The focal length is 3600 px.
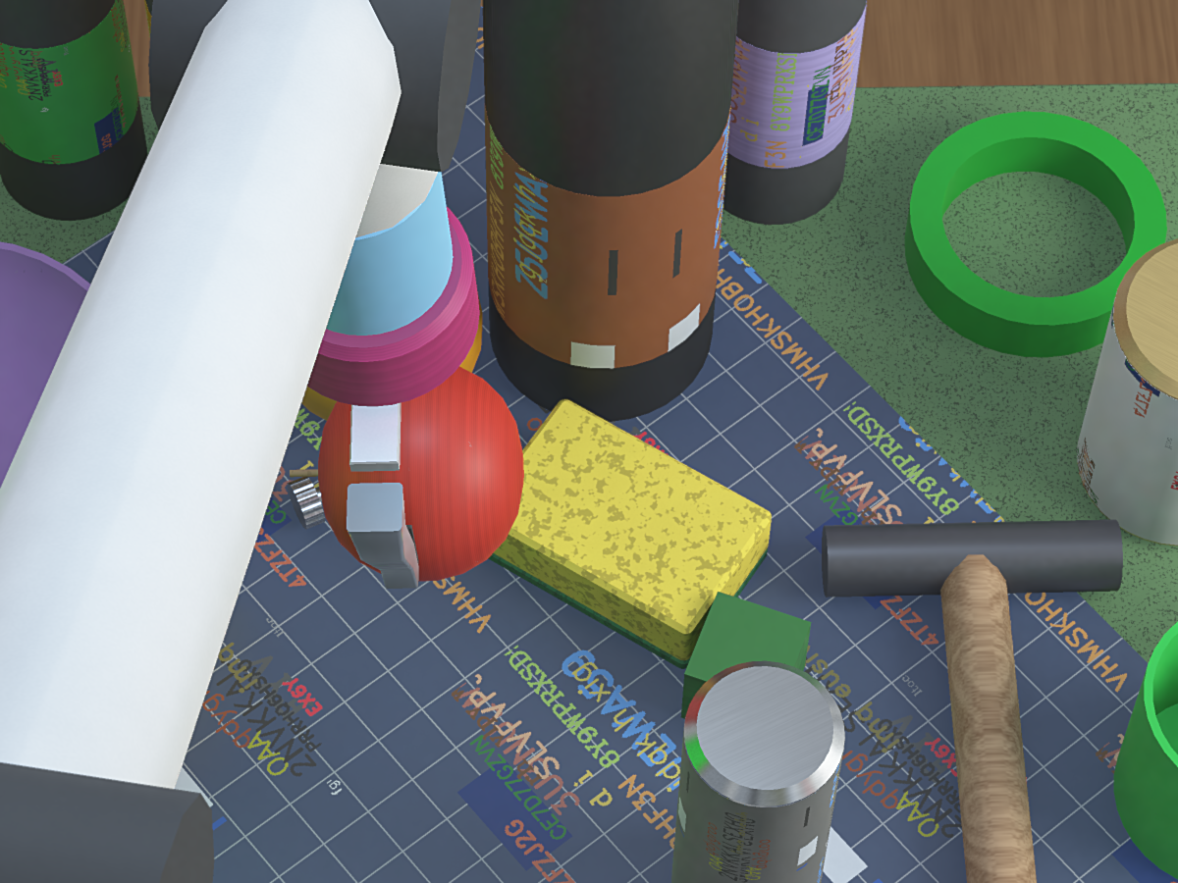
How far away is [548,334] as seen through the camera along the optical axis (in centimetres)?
135.0

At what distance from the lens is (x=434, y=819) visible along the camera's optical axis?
1.310m

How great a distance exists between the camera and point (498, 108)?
49.44 inches

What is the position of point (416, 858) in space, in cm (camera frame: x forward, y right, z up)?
(130.2, -6.2, -15.1)

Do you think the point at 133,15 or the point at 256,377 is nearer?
the point at 256,377

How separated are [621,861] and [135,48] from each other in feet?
4.242

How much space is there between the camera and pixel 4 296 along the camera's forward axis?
1401 millimetres

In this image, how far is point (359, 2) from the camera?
37.20 inches

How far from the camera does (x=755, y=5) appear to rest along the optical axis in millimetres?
1326

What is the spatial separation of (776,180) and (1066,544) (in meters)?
0.191

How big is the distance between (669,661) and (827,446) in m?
0.113

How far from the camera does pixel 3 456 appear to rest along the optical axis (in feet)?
4.527

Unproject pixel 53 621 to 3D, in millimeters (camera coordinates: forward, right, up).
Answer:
(701, -104, -35)

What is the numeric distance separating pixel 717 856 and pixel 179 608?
0.517 m

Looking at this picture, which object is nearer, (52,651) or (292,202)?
(52,651)

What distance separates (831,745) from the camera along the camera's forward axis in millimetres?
1179

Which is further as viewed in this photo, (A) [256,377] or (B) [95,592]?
(A) [256,377]
